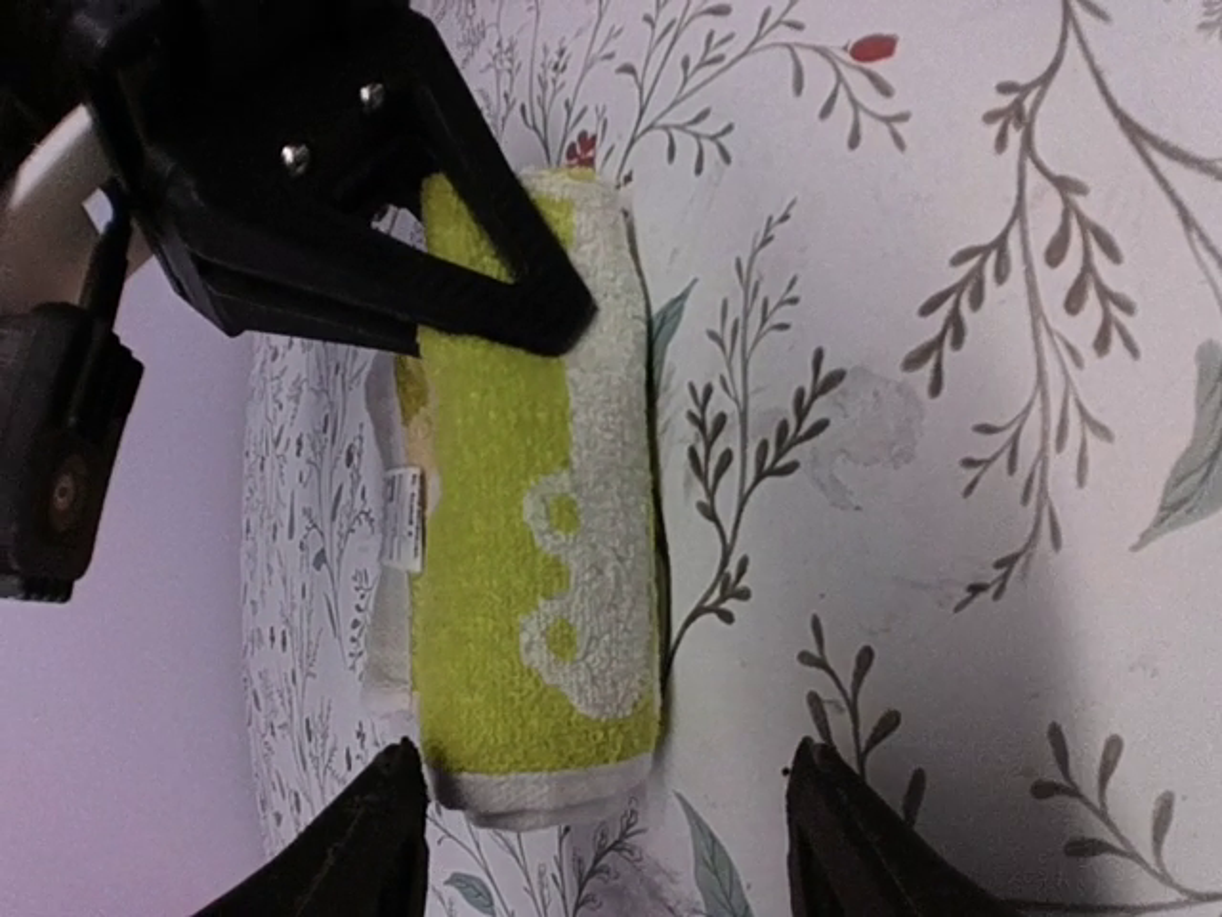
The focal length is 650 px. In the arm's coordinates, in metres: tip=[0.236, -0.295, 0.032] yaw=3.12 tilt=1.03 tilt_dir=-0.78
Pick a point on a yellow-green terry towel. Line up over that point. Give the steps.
Yellow-green terry towel: pixel (531, 640)
Spot straight below the gripper: (725, 746)
Offset right in the picture ≈ -0.012 m
Offset up in the picture ≈ 0.022 m
Picture right, in the arm's axes = (cos(yaw), sin(yaw)) = (cos(3.12), sin(3.12)) = (-1.000, 0.022)
Picture up, in the arm's axes = (-sin(yaw), cos(yaw)) = (-0.022, -1.000)
Move = offset right × picture right + offset up × picture up = -0.012 × (-1.000, 0.022) + 0.022 × (-0.022, -1.000) = (0.012, -0.022) m
Goal = tip + move = (0.236, -0.295) + (0.012, -0.022) = (0.248, -0.317) m
Distance to move = √(0.012² + (-0.022)²) = 0.025 m
Lined up before moving (within 0.02 m)? 0.025 ≥ 0.02, so no
